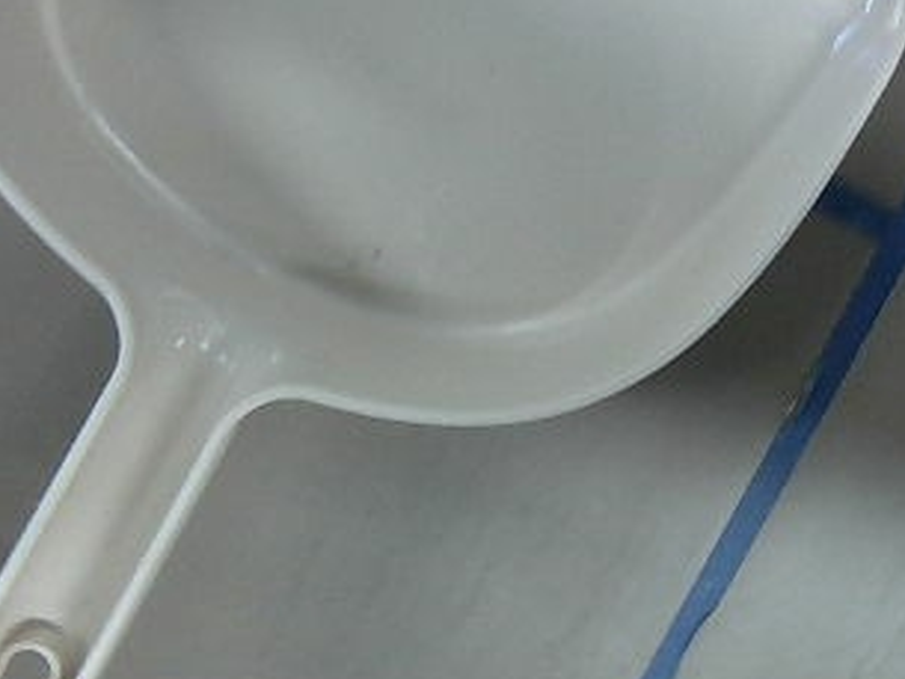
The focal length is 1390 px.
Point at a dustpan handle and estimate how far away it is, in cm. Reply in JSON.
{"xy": [117, 502], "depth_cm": 31.9}
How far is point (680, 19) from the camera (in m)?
0.370
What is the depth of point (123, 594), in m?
0.318
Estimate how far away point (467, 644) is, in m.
0.417
